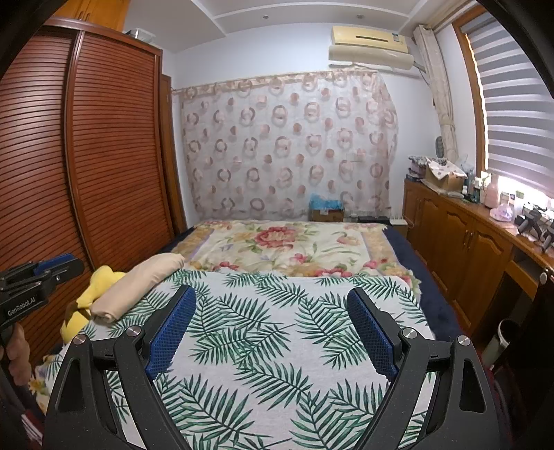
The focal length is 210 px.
how far is it the sheet at (277, 329) to point (262, 51)
Use centimetres.
238

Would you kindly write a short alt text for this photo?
A robot gripper's view of a bright room with patterned fabrics, wooden cupboards and a striped blind.

Determine whether the sheet at (277, 329) is positioned farther from the camera than point (262, 51). Reply YES or NO.
NO

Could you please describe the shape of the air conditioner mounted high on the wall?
It is a long, horizontal box shape with rounded edges.

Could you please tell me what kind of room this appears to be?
A bedroom

